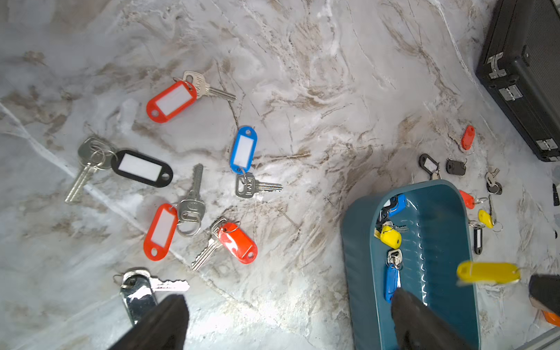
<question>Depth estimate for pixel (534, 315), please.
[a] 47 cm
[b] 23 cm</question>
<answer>[a]</answer>
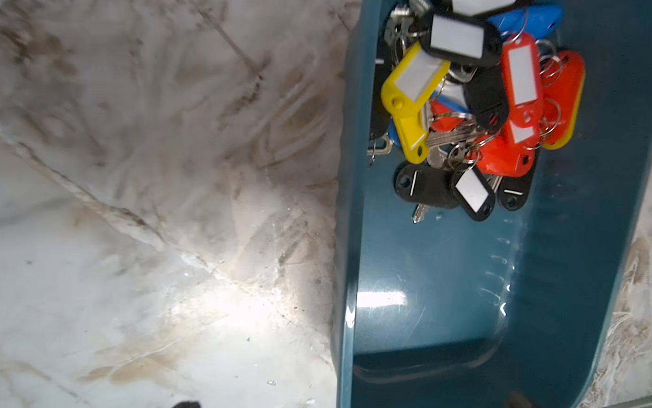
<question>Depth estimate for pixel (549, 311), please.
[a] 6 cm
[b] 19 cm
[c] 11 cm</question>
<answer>[b]</answer>
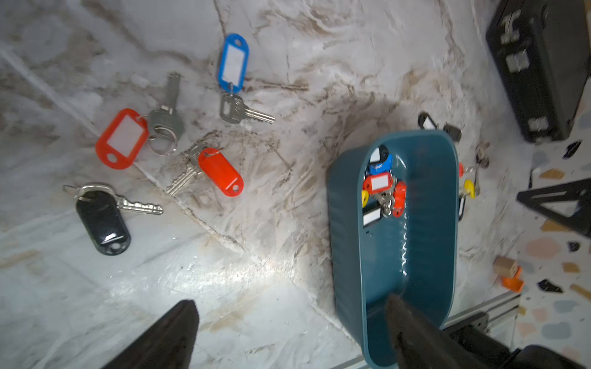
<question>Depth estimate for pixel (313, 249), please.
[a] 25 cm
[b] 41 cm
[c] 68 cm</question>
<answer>[a]</answer>
